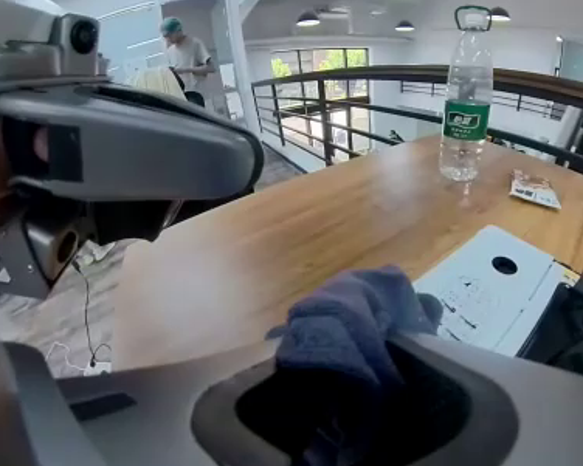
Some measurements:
depth of the surface at (524, 37) - 2.168 metres
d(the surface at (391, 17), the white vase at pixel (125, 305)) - can't see any white vase
depth reading for the small packet - 0.266 metres
farther one between the surface at (352, 64) and the surface at (459, 180) - the surface at (352, 64)
